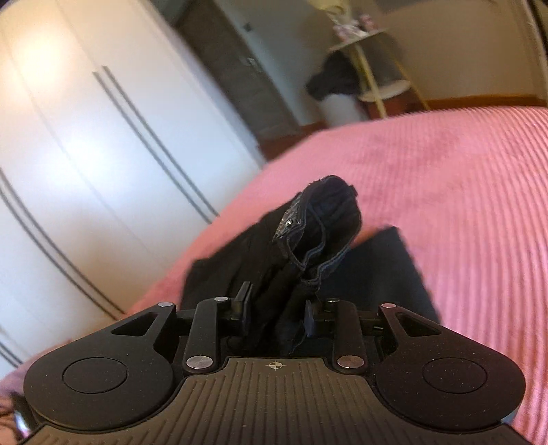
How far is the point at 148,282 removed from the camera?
1294 millimetres

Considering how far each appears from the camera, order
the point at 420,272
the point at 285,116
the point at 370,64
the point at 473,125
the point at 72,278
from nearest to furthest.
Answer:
the point at 420,272 → the point at 473,125 → the point at 72,278 → the point at 370,64 → the point at 285,116

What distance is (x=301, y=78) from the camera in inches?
81.58

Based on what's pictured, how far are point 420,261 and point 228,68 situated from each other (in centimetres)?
301.7

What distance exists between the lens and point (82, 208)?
103.6 cm

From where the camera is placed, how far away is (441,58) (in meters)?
1.125

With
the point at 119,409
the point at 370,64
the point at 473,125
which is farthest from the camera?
the point at 370,64

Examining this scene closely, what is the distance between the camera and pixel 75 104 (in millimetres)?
909

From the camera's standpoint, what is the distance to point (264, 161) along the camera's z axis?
1.612 meters

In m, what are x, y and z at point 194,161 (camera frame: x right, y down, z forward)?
(-0.458, -0.382, 1.349)

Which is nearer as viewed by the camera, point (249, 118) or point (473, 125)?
point (473, 125)

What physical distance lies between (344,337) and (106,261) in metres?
1.428

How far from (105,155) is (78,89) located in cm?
43.7

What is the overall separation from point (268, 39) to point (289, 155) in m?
1.942

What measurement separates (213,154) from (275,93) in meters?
1.447

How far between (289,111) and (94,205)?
82.84 inches

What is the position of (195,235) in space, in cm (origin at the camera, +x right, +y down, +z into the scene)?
(-46.1, 3.0, 141.4)

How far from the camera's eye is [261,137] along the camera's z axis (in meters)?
3.067

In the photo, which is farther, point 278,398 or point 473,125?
point 473,125

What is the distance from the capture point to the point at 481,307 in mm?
172

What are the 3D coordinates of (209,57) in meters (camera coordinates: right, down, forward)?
(-0.800, -2.079, 2.502)

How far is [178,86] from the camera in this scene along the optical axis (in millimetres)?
1221

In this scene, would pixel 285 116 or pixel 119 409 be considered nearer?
pixel 119 409
